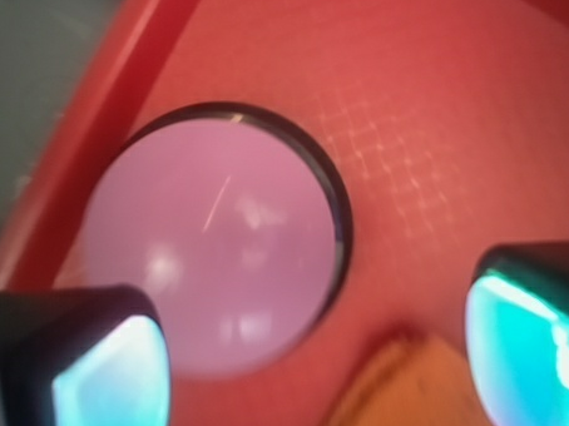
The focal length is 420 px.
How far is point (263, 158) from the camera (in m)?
0.114
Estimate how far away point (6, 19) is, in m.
0.193
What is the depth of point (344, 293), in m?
0.145
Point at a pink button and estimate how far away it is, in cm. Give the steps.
Pixel: (209, 232)
Opposite edges: (116, 158), (320, 317)
Size in pixels = √((320 - 116)² + (317 - 158)²) = 259 px
Real size ≈ 7.1 cm
Depth = focal length · real size / size in pixels = 420 · 7.1 / 259 = 11.5 cm
